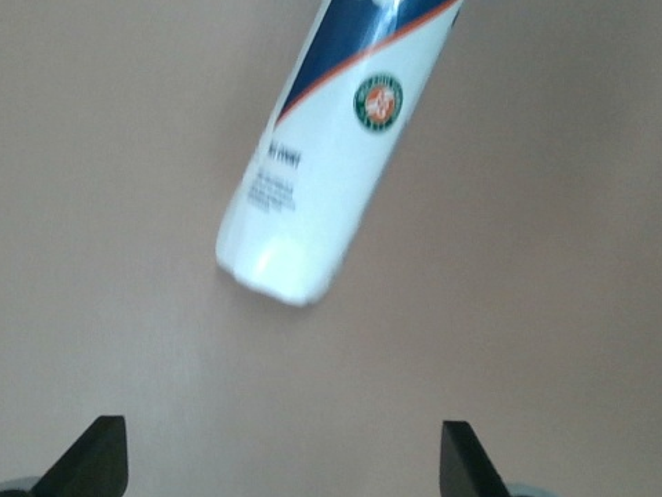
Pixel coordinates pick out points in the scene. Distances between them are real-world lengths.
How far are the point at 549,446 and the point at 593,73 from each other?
0.900 ft

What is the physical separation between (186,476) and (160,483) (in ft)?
0.063

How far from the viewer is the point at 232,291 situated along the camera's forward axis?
36.2 centimetres

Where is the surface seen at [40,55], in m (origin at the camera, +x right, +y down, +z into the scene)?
(-0.179, -0.119, 0.323)

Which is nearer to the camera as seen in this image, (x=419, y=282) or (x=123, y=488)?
(x=123, y=488)

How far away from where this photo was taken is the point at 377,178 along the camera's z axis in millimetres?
299

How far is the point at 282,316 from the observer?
0.369 meters

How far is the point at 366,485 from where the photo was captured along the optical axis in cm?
39.8

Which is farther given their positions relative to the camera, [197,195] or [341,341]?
[341,341]

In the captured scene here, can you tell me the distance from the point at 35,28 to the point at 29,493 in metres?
0.304

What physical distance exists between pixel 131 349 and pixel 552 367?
303mm

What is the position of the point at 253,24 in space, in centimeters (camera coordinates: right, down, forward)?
(-4.9, -14.1, 33.5)

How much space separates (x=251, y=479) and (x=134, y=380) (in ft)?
0.367

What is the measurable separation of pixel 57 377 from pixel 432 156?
0.968 feet

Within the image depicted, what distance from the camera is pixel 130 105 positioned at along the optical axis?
13.15 inches

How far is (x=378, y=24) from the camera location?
27.0 cm

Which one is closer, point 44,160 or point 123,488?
point 123,488

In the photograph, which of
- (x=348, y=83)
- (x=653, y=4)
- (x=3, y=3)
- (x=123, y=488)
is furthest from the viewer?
(x=653, y=4)

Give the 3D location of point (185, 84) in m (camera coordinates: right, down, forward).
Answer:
(-0.092, -0.104, 0.336)

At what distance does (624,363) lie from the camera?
406 mm

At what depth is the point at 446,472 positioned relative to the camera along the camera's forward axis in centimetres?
14.8

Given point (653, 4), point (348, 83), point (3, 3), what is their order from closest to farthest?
point (348, 83) < point (3, 3) < point (653, 4)

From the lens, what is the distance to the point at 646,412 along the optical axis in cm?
41.5
